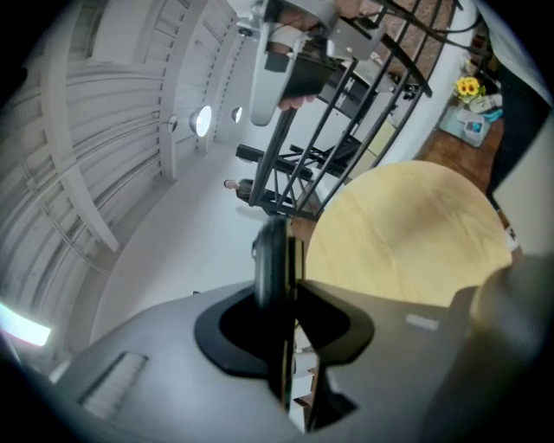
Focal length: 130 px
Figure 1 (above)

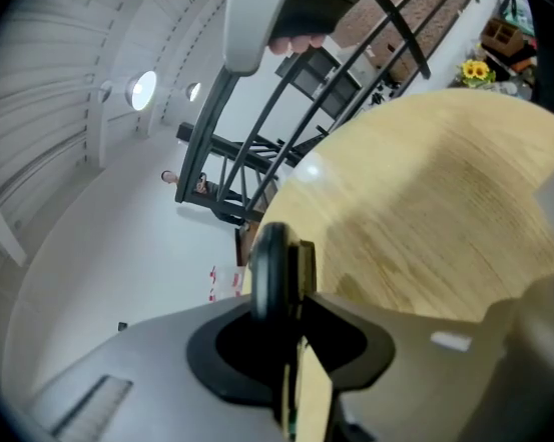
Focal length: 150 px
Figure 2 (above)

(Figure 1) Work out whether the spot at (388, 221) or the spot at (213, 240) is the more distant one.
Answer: The spot at (213, 240).
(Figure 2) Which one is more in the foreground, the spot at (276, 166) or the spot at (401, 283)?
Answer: The spot at (401, 283).
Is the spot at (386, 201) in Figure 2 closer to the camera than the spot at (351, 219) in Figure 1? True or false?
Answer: True.
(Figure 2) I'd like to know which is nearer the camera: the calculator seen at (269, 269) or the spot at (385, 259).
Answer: The calculator seen at (269, 269).
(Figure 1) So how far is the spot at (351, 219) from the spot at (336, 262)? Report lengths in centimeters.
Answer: 14.3cm.
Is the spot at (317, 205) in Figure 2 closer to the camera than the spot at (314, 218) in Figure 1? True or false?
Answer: True.
